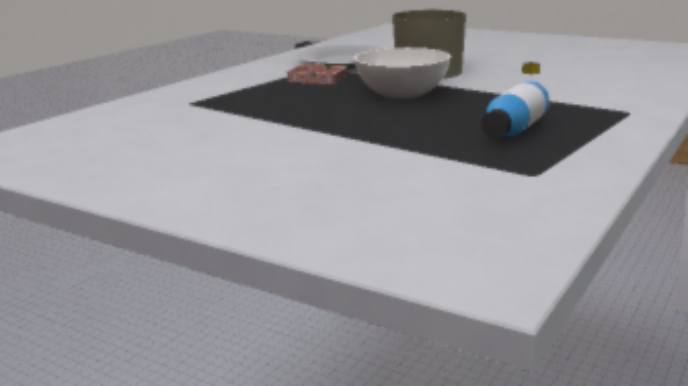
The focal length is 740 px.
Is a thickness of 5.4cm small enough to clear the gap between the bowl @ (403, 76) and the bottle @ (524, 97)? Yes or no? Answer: yes
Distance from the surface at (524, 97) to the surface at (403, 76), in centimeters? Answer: 18.9
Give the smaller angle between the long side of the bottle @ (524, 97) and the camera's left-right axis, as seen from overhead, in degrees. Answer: 58
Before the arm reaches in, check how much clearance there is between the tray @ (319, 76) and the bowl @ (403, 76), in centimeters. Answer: 6.1
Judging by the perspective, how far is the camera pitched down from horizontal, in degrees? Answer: 22
